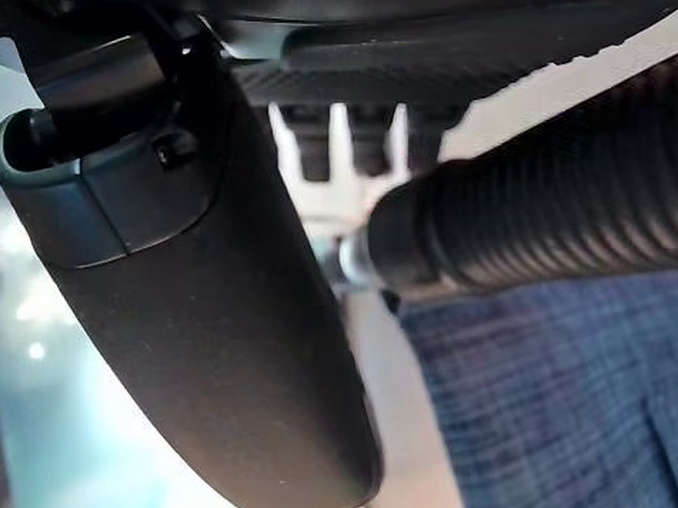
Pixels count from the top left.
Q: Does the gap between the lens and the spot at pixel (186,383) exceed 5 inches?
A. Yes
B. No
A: B.
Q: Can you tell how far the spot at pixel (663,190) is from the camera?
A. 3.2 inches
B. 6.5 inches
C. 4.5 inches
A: A.
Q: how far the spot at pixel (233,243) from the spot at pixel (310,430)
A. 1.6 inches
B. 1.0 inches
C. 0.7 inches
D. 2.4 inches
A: A.
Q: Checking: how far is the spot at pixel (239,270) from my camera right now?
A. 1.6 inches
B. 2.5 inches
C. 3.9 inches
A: B.
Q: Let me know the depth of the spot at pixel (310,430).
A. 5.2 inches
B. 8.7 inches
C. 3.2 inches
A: C.
